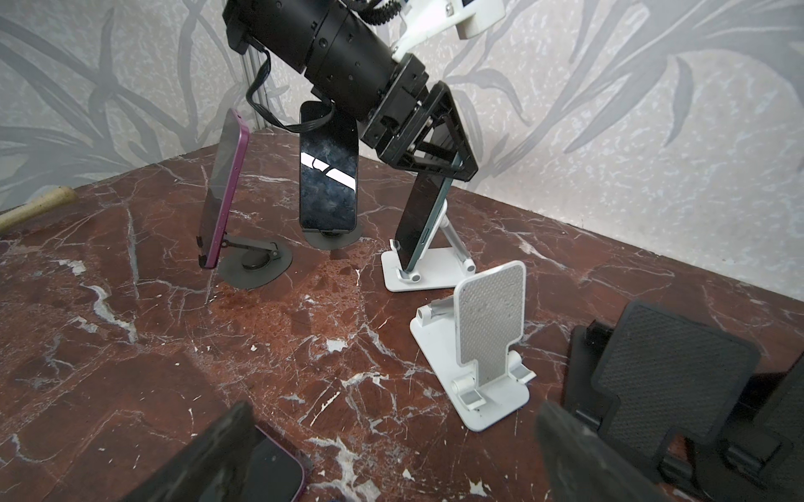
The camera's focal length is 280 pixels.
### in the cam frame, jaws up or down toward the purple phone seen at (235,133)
up

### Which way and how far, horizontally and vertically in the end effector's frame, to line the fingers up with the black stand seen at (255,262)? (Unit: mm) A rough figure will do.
left 173, then down 79

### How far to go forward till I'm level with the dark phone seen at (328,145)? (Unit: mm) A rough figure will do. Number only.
303

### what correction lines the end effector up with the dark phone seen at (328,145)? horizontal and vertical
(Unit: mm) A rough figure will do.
left 83, then up 43

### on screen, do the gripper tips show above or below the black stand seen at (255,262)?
below

